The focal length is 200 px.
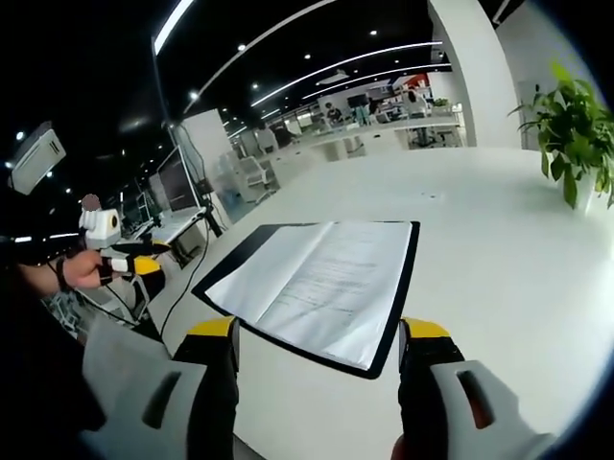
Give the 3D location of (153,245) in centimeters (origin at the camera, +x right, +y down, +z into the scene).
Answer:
(-32.5, 2.3, 31.4)

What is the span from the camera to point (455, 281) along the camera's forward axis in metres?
0.24

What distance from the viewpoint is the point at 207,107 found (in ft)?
12.43

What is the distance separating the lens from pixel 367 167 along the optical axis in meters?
0.85

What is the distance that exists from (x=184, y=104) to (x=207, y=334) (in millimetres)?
4923

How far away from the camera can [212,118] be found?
12.824 feet

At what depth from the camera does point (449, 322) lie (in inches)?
7.57

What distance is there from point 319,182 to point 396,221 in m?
0.52

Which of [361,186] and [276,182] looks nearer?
[361,186]

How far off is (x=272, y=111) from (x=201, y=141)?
205.6 centimetres

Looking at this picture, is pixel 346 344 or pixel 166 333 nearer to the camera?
pixel 346 344

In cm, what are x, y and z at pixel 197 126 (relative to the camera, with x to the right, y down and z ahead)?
(-272.3, -251.3, 362.2)

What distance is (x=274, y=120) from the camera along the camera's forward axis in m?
4.70

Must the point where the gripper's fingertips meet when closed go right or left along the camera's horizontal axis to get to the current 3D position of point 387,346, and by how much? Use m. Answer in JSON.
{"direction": "right", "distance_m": 0.081}

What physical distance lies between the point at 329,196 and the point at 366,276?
421 millimetres

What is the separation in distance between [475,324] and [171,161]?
0.92 m

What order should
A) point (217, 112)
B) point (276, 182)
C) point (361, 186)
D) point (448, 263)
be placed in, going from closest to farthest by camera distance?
point (448, 263), point (361, 186), point (276, 182), point (217, 112)

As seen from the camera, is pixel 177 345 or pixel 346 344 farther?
pixel 177 345

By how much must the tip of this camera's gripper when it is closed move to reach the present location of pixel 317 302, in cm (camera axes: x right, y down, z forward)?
(-0.1, 4.0, 16.5)

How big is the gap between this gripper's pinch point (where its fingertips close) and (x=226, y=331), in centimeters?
6.9

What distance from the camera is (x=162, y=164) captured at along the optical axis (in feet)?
2.07

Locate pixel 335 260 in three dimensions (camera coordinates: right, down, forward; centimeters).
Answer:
(3.7, 4.7, 36.4)

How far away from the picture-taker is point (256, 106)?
14.446 feet

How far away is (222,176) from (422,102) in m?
4.74

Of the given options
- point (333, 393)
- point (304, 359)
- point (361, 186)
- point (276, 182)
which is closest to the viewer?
point (333, 393)

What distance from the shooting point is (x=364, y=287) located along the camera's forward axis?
0.28 metres

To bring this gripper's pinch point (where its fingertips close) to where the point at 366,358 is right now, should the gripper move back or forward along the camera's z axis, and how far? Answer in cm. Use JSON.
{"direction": "forward", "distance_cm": 6.5}
